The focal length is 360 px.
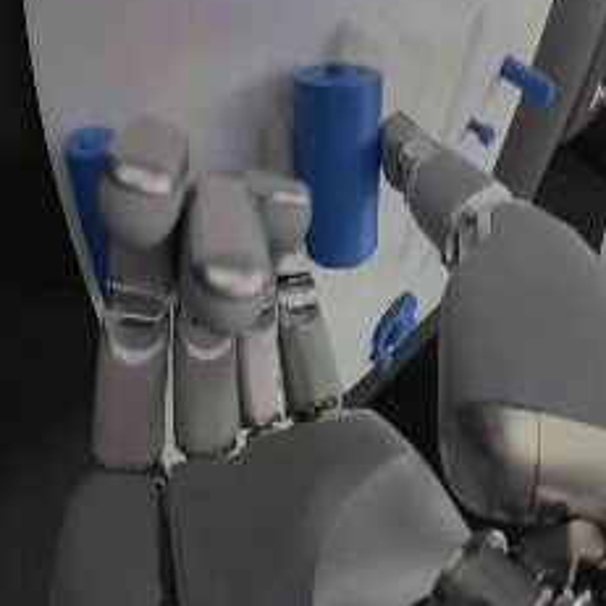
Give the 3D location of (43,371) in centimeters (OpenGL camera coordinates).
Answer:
(-10.8, -2.8, -12.8)

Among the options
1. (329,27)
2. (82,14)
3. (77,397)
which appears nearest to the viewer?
(82,14)

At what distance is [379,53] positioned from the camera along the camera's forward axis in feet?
0.452

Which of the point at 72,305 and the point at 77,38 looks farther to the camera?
the point at 72,305

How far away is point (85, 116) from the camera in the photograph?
0.276ft

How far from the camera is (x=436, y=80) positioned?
175mm

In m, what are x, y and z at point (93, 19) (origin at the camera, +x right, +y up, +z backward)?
(-0.057, 0.055, -0.070)

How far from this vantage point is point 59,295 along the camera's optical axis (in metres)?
0.115

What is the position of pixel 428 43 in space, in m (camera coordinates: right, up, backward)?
(0.065, 0.107, -0.153)

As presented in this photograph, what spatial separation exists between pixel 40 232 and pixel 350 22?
13.0 cm

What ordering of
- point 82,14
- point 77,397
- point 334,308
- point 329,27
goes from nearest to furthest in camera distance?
point 82,14 < point 329,27 < point 77,397 < point 334,308

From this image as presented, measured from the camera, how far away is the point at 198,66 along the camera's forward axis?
0.097 metres

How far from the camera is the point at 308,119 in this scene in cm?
11.8

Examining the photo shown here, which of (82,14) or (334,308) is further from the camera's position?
(334,308)

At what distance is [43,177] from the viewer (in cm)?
8.9

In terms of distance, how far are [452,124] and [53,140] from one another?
226 mm

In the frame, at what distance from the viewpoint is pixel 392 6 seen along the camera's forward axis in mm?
126

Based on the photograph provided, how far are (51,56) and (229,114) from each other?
61mm

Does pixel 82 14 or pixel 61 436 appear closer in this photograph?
pixel 82 14

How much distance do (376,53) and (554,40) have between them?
0.323 metres

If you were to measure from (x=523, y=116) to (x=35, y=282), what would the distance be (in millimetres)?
446

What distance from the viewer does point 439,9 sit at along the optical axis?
0.143m

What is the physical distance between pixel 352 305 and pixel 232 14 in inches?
7.96
